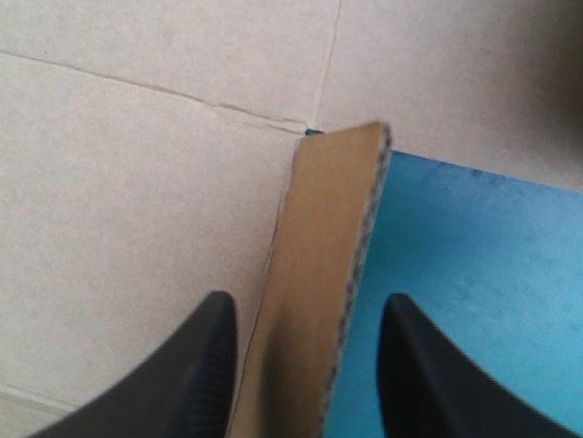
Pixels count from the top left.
Input: The spot at (403, 420) is how far from the spot at (227, 340)?
[A] 38 mm
[B] 60 mm
[C] 24 mm
Output: A
Input: Answer this for the image: the spot at (292, 107) closer to the camera than the spot at (227, 340)?
[A] Yes
[B] No
Output: B
Input: depth from camera for the spot at (217, 136)
[A] 237 mm
[B] 151 mm
Output: B
Input: I wonder if the spot at (403, 420) is further away from the camera than the spot at (577, 379).
[A] Yes
[B] No
Output: B
Input: Where along the depth axis is the spot at (22, 306), counting from the camera?
[A] 272 mm
[B] 427 mm
[C] 174 mm
[D] 670 mm
Output: C
Input: what is distance of the spot at (78, 213) to the camera
[A] 163 mm
[B] 317 mm
[C] 618 mm
[D] 1202 mm
Output: A
Input: What's the length of the vector from the spot at (78, 213) to the spot at (577, 379)?
[A] 160 mm
[B] 43 mm
[C] 103 mm
[D] 67 mm
Output: A
